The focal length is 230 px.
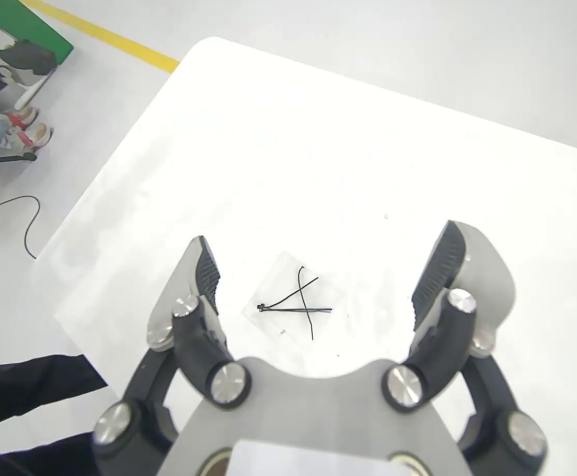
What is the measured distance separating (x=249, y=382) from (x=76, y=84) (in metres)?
2.549

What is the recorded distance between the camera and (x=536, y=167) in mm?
238

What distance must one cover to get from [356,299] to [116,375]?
1.208ft

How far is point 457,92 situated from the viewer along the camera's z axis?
677 mm

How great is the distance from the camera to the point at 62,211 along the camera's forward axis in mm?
1537

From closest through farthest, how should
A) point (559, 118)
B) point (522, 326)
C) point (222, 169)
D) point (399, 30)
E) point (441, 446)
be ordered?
1. point (441, 446)
2. point (522, 326)
3. point (222, 169)
4. point (559, 118)
5. point (399, 30)

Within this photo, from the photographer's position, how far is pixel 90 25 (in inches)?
74.79

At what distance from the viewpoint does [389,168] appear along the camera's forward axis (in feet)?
0.994

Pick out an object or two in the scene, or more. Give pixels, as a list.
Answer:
- clear square sheet [278, 283]

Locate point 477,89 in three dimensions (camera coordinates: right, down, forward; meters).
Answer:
(0.637, -0.502, 0.662)

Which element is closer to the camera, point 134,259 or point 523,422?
point 523,422

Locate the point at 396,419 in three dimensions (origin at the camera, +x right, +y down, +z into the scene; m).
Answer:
(0.025, 0.041, 0.053)

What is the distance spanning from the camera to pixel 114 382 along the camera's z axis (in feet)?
1.276

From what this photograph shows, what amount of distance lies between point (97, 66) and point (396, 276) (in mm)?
2457

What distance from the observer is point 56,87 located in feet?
6.076

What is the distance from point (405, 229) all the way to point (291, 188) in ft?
0.576

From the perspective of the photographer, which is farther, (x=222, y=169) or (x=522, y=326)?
(x=222, y=169)

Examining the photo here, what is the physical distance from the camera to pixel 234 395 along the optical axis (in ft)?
0.192
